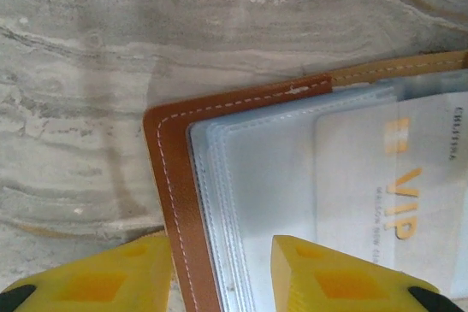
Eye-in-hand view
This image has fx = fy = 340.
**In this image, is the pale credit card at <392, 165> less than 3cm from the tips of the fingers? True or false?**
False.

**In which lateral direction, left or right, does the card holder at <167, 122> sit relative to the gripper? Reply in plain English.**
With respect to the fingers, the card holder at <167, 122> is located on the left.

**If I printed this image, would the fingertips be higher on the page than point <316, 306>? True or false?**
True.

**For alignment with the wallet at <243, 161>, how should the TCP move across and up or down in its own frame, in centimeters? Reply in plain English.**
The sideways and vertical offset from the gripper's axis to the wallet at <243, 161> is 0.6cm right and 2.1cm up.

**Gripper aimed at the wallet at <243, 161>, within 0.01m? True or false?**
False.

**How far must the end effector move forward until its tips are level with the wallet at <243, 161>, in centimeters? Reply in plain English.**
In the pointing direction, the distance still to close between the jaws and the wallet at <243, 161> is 1.5cm.

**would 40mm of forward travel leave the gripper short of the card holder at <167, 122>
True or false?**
False.

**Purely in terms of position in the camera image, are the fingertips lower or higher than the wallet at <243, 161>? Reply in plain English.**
The fingertips are lower in the camera image.

